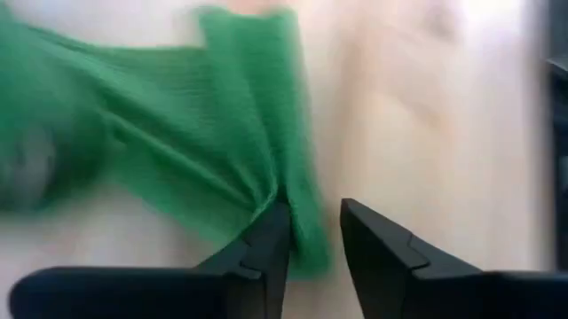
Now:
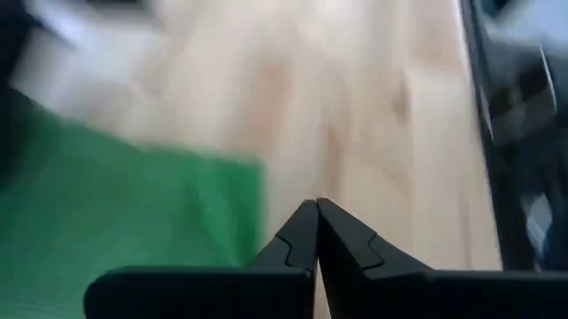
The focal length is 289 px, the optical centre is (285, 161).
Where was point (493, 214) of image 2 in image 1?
[543, 173]
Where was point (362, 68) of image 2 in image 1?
out of view
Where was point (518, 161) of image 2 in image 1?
out of view
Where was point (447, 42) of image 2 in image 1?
out of view
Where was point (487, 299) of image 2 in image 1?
on the gripper
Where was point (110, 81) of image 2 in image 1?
out of view
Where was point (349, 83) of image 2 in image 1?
out of view
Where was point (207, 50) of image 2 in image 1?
out of view
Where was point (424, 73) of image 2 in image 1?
out of view
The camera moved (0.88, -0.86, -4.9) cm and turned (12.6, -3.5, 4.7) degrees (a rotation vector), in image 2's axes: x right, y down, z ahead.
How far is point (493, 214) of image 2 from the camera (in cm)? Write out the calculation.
In image 1: (543, 173)
Lens distortion: small
Corrected for the turn = (543, 173) rotated by (-12.6, 3.5, -4.7) degrees = (587, 217)
Disparity in x = 587 - 493 = 94 px
Pixels from centre = 587 - 285 = 302 px
Depth = (focal length * move right - pixels from centre * move ahead) / disparity = (289 * 0.88 - 302 * (-4.9)) / 94 = (254.32 - (-1479.8)) / 94 = 1734.12 / 94 = 18.4 cm
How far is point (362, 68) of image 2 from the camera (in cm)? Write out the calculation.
In image 1: out of view, so can't triangulate
Depth by eye ~ 22.4 cm
